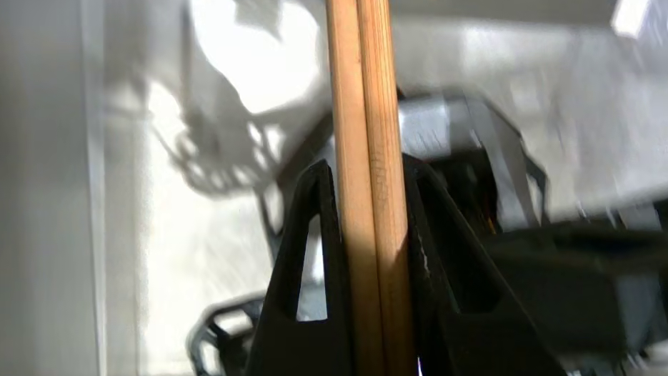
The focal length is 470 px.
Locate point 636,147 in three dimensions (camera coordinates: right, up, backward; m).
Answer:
(0.819, 0.109, -1.258)

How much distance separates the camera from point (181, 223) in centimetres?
101.4

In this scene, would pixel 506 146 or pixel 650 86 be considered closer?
pixel 506 146

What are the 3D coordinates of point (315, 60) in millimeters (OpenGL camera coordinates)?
(-42, 275, -1008)

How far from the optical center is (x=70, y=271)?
42.8 cm

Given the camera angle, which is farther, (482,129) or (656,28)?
(656,28)

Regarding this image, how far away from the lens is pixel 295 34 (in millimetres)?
981

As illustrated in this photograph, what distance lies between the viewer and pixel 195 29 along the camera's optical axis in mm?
939

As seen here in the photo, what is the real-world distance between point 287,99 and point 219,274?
43.0 centimetres

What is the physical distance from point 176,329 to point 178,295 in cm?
9.3

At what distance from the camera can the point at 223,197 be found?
1017 mm

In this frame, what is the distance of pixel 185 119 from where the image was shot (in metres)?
0.984

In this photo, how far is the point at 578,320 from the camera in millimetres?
356

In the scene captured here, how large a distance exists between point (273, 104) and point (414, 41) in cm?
34.6

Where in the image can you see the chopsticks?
[368, 170]

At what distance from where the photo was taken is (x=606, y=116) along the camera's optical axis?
1.226 m

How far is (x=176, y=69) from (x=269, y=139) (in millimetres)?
237
